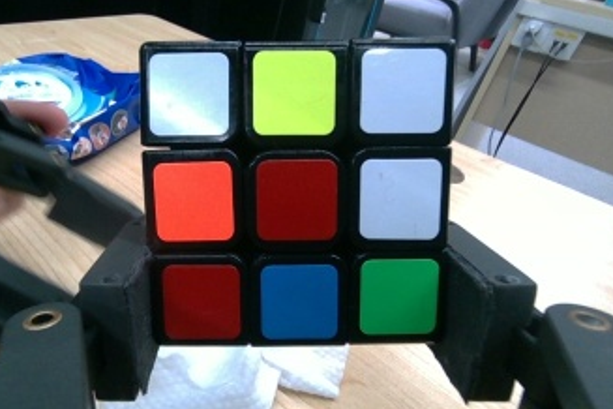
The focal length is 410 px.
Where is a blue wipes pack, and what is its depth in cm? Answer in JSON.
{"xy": [60, 79], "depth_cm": 34.1}
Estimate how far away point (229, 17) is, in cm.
144.3
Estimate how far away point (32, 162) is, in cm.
15.9
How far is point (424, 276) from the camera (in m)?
0.080
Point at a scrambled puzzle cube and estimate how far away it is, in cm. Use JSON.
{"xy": [297, 128], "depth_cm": 7.7}
